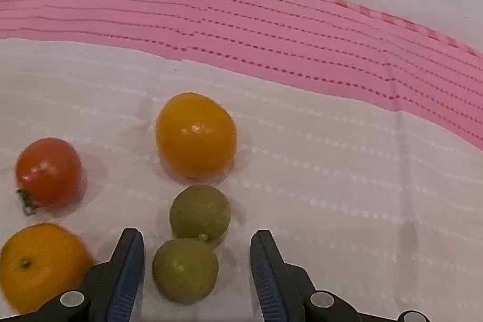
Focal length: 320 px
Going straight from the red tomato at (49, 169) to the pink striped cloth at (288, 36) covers 0.19m.
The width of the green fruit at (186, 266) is 0.02m.
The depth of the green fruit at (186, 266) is 0.10m.
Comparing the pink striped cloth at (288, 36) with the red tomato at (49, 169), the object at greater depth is the pink striped cloth.
